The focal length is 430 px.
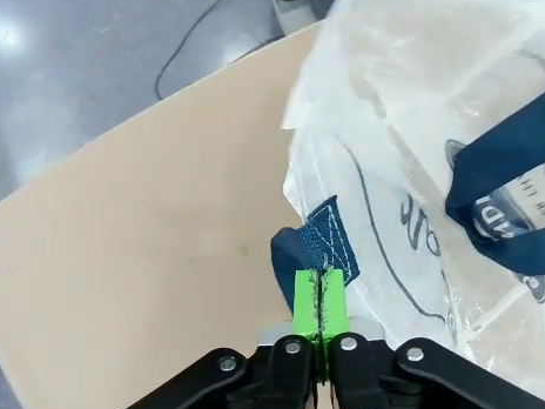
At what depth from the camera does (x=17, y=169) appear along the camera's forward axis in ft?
4.612

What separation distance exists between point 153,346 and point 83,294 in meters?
0.100

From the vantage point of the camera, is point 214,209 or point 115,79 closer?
point 214,209

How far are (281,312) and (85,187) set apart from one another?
262mm

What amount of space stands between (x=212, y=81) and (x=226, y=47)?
39.53 inches

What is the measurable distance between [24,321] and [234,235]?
0.969 ft

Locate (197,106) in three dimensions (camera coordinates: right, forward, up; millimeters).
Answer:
(-83, 456, 107)

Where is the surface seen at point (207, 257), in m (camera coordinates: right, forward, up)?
(-0.070, 0.450, -0.057)

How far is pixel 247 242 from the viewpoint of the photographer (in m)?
0.448

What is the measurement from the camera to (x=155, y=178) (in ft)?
1.497

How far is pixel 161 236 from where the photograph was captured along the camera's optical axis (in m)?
0.453

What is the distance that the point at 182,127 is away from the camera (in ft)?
1.498

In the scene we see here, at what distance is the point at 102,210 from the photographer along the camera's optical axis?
0.458 meters

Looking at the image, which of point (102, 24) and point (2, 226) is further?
point (102, 24)

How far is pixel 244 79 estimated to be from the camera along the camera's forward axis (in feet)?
1.492

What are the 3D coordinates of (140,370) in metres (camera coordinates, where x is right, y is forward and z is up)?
(-0.153, 0.448, -0.190)

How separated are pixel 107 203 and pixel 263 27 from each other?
1105 mm

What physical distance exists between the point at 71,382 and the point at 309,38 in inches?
19.56

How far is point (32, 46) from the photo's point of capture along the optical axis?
142.5 centimetres

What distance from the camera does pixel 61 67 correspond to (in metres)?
1.410

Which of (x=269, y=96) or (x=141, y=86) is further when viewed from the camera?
(x=141, y=86)
